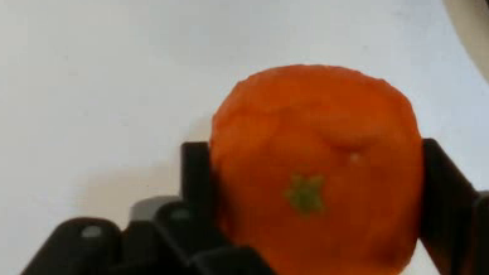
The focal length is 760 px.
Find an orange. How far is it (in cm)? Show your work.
Pixel: (318, 158)
Edge pixels: (217, 181), (422, 181)
Size in pixels = 422 - 217 = 205 px
Real size ≈ 4.3 cm
Depth = focal length · real size / size in pixels = 760 · 4.3 / 205 = 15.9 cm
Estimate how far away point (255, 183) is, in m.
0.158
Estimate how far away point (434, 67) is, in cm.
31.7
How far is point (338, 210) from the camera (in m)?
0.154
